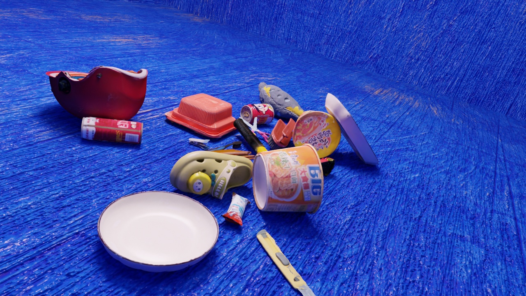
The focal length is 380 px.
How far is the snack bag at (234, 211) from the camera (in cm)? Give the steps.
Edge pixels: (243, 197), (231, 222)
Actual size across the line of sight ≈ 5.6 cm
Apparent size = √((243 − 231)² + (222 − 197)²) = 28 px
Depth = focal length × actual size / apparent size = 380 × 5.6 / 28 = 76.0 cm
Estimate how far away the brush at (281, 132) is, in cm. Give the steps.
Edge pixels: (290, 118), (274, 149)
Actual size across the line of sight ≈ 10.2 cm
Apparent size = √((290 − 274)² + (149 − 118)²) = 35 px
Depth = focal length × actual size / apparent size = 380 × 10.2 / 35 = 110.7 cm
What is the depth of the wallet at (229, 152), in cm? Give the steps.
Edge pixels: (211, 151), (253, 158)
Actual size across the line of sight ≈ 10.2 cm
Apparent size = √((253 − 211)² + (158 − 151)²) = 43 px
Depth = focal length × actual size / apparent size = 380 × 10.2 / 43 = 90.1 cm
